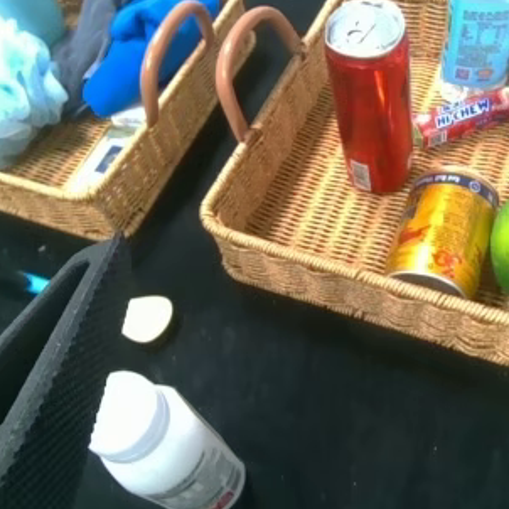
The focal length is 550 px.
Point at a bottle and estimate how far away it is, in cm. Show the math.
Pixel: (166, 449)
Edge pixels: (124, 487), (198, 413)
Size in pixels = √((198 - 124)² + (487 - 413)²) = 105 px
Actual size ≈ 5.0 cm
Depth = focal length · actual size / size in pixels = 550 · 5.0 / 105 = 26.2 cm
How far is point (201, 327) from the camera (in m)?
0.44
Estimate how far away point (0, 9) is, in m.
0.58
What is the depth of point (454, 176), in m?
0.38
